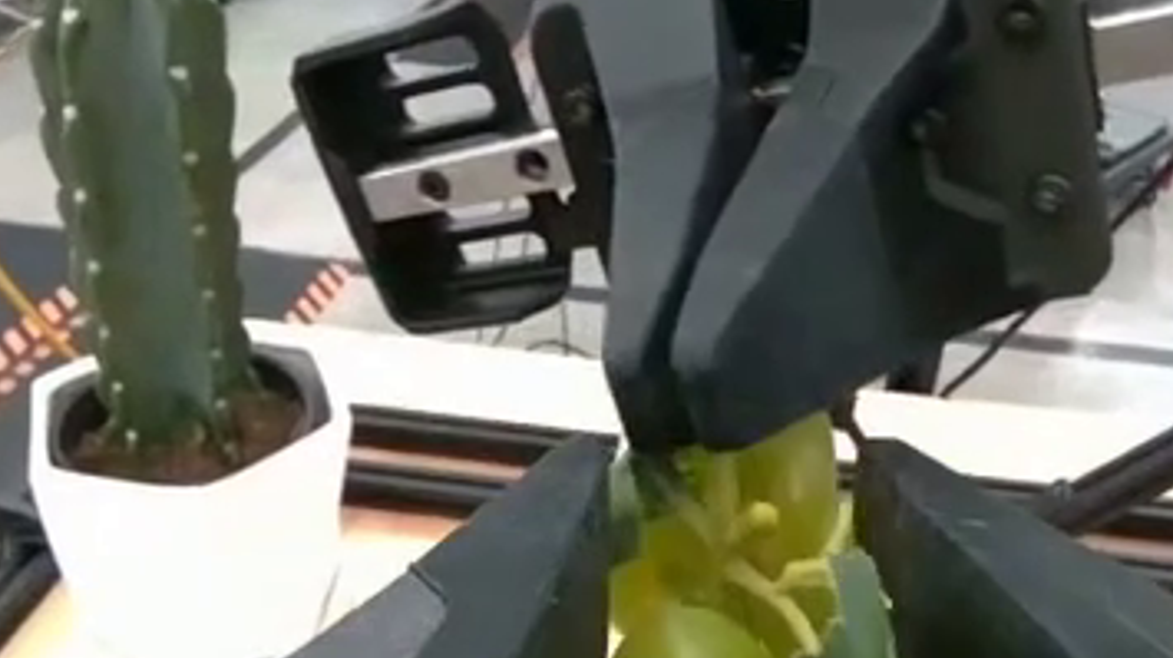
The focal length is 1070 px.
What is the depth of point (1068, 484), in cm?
57.6
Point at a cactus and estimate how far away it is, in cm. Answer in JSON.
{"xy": [133, 77], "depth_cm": 36.3}
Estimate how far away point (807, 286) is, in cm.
10.9
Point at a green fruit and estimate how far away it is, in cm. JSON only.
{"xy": [688, 656], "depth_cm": 10.1}
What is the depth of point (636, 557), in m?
0.11
